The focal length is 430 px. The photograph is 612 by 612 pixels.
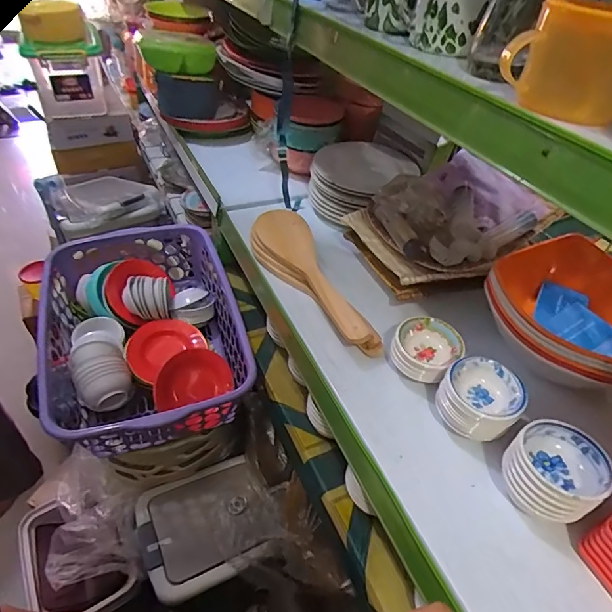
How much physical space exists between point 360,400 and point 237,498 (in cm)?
38.1

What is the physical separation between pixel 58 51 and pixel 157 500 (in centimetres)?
103.4

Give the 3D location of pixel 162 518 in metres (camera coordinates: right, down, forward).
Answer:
(-0.249, 0.368, 0.749)

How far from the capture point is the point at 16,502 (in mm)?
1353

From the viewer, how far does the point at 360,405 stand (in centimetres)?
54.7

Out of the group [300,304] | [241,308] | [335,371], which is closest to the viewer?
[335,371]

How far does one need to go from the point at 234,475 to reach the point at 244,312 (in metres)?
0.314

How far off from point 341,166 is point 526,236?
1.232 ft

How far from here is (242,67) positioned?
0.906 meters

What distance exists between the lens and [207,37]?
3.567 feet

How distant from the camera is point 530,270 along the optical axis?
63.4 cm

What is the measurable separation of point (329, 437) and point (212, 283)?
0.417m

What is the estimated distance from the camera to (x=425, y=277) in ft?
2.059

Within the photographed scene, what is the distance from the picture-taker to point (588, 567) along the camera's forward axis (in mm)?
430

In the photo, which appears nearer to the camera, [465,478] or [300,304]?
[465,478]

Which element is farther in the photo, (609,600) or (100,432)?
(100,432)

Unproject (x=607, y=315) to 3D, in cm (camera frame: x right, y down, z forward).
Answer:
(43.7, 1.4, 62.7)

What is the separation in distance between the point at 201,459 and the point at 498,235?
0.636 meters

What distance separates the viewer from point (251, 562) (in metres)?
0.724

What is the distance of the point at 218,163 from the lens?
1.073 m

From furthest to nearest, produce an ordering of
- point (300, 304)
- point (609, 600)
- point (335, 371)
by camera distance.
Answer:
point (300, 304), point (335, 371), point (609, 600)

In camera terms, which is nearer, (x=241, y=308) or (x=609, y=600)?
(x=609, y=600)

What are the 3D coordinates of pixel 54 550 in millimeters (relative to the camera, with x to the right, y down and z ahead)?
(-445, 434, 766)
